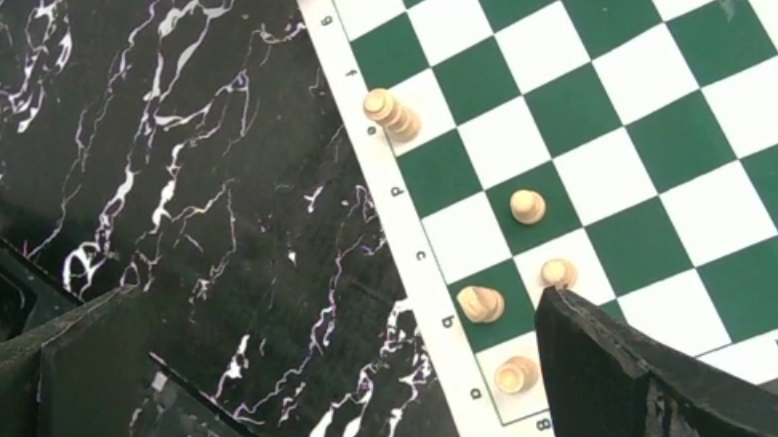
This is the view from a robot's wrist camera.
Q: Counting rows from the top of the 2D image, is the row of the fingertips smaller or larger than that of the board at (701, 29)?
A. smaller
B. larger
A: B. larger
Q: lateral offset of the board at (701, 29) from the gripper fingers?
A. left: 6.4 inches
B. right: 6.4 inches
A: B. right: 6.4 inches
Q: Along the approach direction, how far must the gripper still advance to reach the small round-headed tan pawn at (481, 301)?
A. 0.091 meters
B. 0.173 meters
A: A. 0.091 meters
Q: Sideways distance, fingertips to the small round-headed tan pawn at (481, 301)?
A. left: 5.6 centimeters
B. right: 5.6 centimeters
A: B. right: 5.6 centimeters
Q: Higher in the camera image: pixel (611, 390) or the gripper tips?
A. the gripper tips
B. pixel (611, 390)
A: A. the gripper tips
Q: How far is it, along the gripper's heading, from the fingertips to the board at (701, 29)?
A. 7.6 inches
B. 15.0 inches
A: A. 7.6 inches
